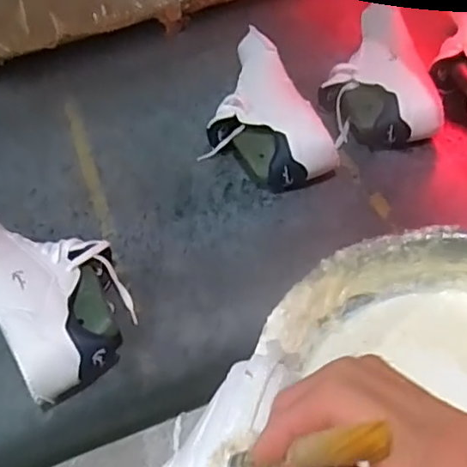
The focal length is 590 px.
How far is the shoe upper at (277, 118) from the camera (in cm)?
80.8
